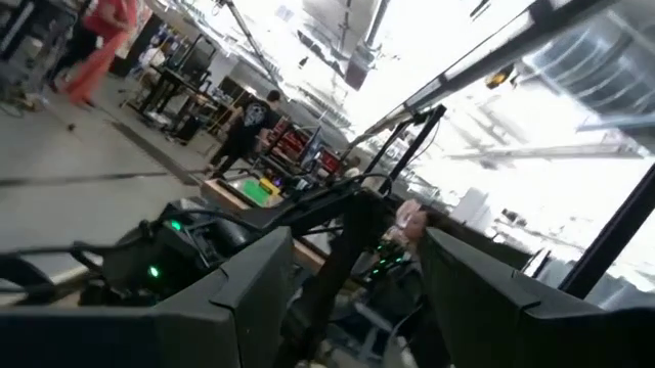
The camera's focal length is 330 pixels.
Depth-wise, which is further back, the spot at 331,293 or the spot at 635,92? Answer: The spot at 635,92
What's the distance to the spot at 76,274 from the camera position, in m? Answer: ~0.54 metres
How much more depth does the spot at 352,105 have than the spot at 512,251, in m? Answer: ~2.12 metres
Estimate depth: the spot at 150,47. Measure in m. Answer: ~5.39 metres
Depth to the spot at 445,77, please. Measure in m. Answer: ~2.59 metres
